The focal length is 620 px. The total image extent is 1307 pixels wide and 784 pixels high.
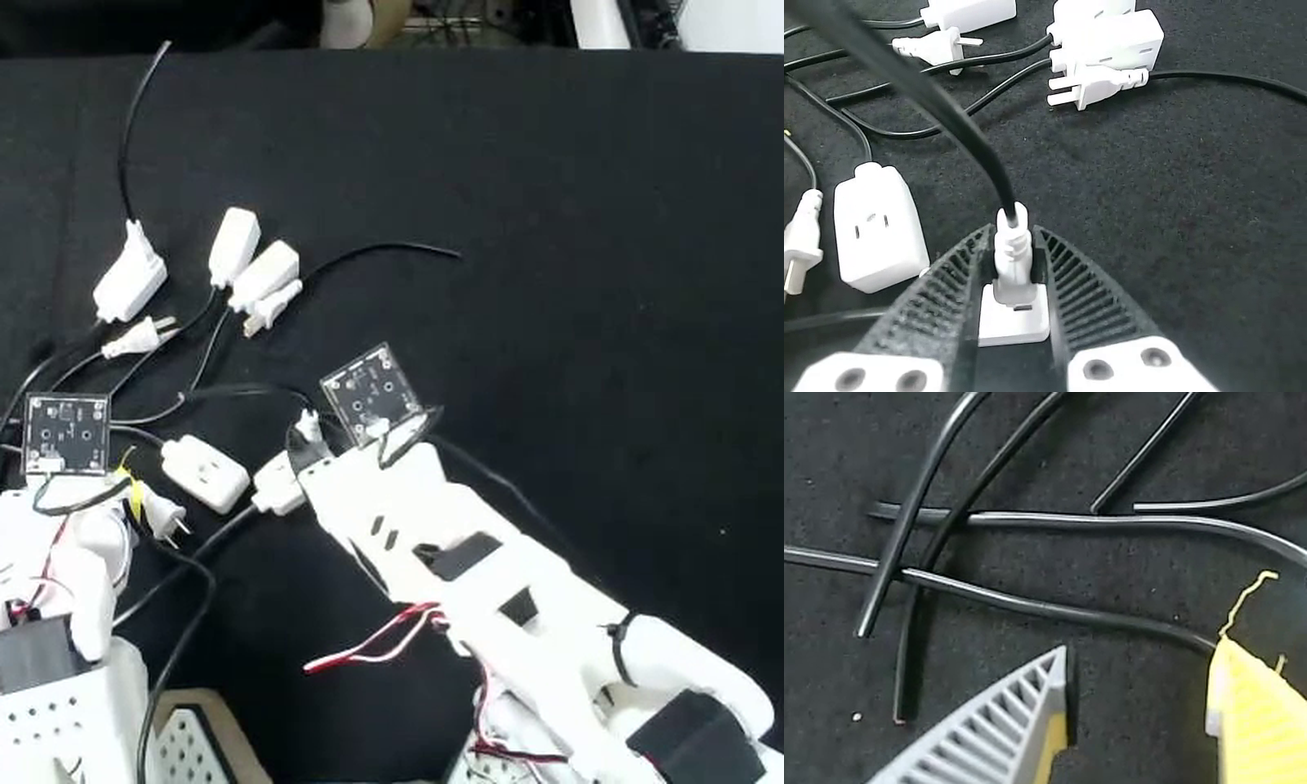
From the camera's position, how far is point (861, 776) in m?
0.175

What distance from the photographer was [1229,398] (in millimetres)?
170

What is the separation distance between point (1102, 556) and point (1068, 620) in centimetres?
2.0

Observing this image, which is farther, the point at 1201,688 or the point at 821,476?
the point at 821,476

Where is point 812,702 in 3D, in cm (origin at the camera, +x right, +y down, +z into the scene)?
(-6.5, 3.2, 18.5)

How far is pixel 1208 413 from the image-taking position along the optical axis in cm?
17.1

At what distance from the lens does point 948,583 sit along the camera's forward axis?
176mm

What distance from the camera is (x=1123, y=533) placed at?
0.170 metres

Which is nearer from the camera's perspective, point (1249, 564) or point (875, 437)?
point (1249, 564)

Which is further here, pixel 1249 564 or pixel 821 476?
pixel 821 476

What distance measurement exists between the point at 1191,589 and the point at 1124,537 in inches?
0.93

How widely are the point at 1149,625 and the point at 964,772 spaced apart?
7.8 cm

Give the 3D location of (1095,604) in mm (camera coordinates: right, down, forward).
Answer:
(13, 4, 167)

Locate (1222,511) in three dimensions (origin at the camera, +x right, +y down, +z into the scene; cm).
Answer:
(4.7, -2.0, 16.2)

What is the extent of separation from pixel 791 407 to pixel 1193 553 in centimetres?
14.4

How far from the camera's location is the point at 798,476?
20.8 centimetres

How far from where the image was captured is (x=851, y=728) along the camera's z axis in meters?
0.179

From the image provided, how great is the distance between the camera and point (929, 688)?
176mm

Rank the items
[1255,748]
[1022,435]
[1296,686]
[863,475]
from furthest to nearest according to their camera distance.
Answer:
1. [863,475]
2. [1022,435]
3. [1296,686]
4. [1255,748]

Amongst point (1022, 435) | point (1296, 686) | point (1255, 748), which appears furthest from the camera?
point (1022, 435)

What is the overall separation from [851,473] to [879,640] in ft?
0.183

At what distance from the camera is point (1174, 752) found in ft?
0.498
